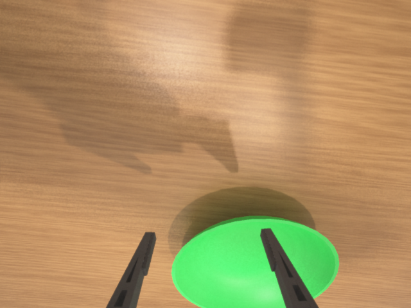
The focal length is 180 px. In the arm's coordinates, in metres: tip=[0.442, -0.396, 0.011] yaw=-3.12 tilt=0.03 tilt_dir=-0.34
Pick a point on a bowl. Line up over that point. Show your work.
Bowl: pixel (244, 264)
Spot straight below the gripper: (208, 183)
Offset right in the picture ≈ 0.037 m
Offset up in the picture ≈ -0.105 m
Picture right, in the arm's axes = (cos(yaw), sin(yaw)) = (cos(-3.12), sin(-3.12)) = (-1.000, -0.022)
Picture up, in the arm's axes = (-sin(yaw), cos(yaw)) = (0.022, -1.000)
Move = offset right · picture right + offset up · picture up = 0.037 · (-1.000, -0.022) + (-0.105) · (0.022, -1.000) = (-0.039, 0.104) m
Goal = tip + move = (0.442, -0.396) + (-0.039, 0.104) = (0.403, -0.292) m
Distance to move = √((-0.039)² + 0.104²) = 0.111 m
Lined up already (within 0.02 m)? 0.111 ≥ 0.02, so no
